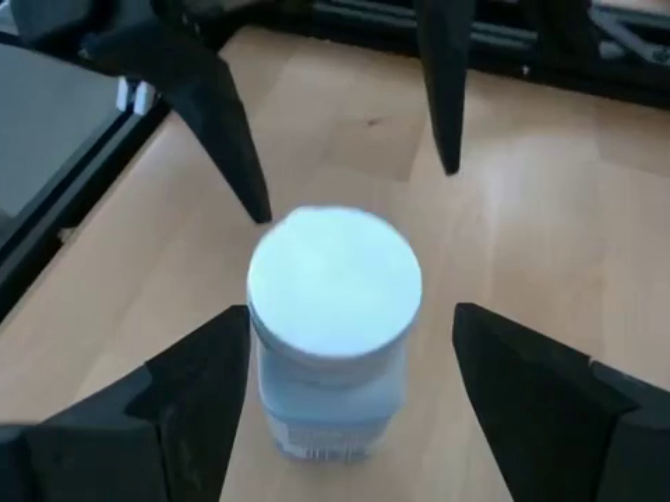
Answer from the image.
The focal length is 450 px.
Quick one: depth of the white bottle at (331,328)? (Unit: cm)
Around 9.6 centimeters.

